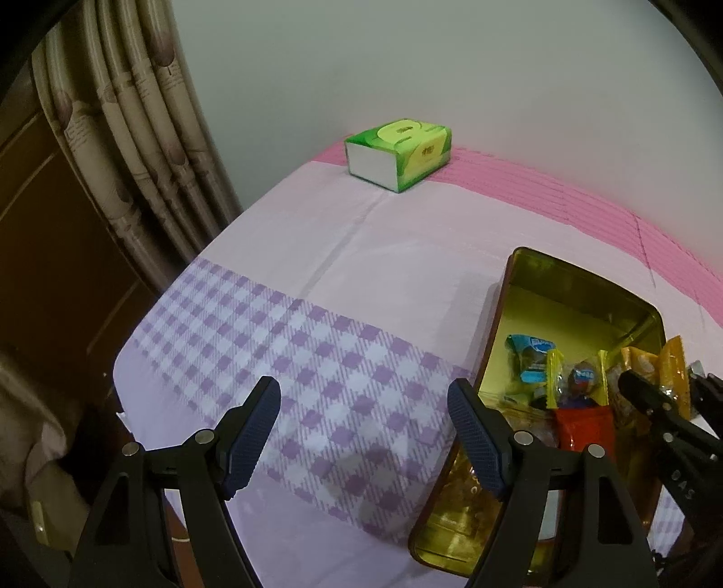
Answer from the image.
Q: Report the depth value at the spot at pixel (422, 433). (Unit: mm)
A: 170 millimetres.
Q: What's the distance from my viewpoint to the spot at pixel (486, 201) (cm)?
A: 31.6 centimetres.
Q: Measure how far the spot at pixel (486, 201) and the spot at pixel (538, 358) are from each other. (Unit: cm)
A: 23.1 centimetres.
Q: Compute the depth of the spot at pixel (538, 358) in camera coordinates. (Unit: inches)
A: 6.6 inches.
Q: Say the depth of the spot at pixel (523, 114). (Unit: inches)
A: 12.1 inches.
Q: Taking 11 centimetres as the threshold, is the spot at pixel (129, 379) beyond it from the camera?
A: Yes.
